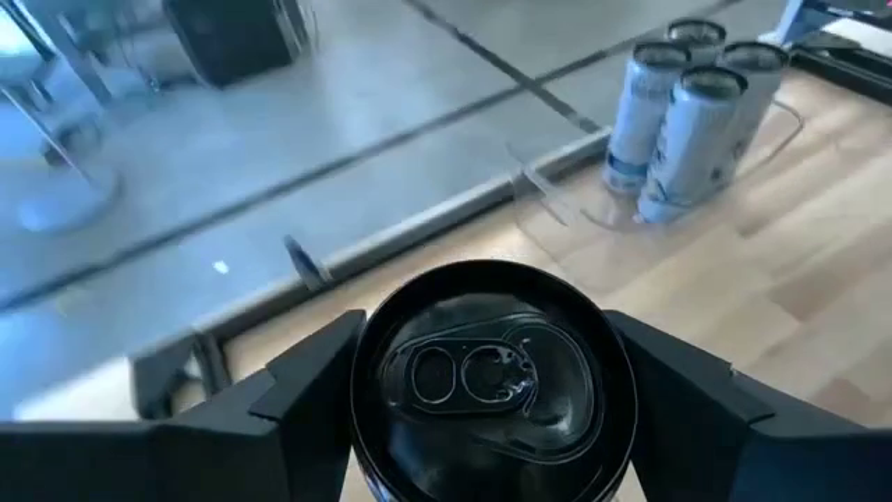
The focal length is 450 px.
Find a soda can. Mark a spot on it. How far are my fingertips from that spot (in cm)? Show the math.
Where the fingertips would meet: pixel (490, 333), depth ≈ 11.0 cm
Soda can: pixel (658, 63), depth ≈ 41.3 cm
Ahead = object depth - fingertip depth = 41.3 - 11.0 = 30.3 cm
Right of the fingertips ≈ 18.3 cm
Down from the fingertips ≈ -19.5 cm
Distance = √(ahead² + right² + down²) = √(30.3² + 18.3² + (-19.5)²) = 40.4 cm
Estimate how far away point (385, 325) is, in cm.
9.6
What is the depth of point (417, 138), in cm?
214.2
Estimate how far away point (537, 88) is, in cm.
229.1
